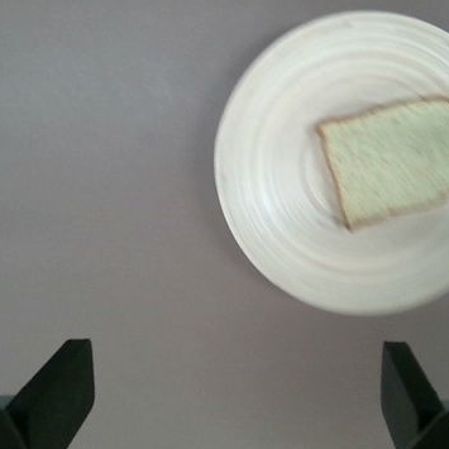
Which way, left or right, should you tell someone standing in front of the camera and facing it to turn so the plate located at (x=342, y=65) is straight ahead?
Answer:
left
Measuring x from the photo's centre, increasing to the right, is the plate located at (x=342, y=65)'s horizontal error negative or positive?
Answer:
positive
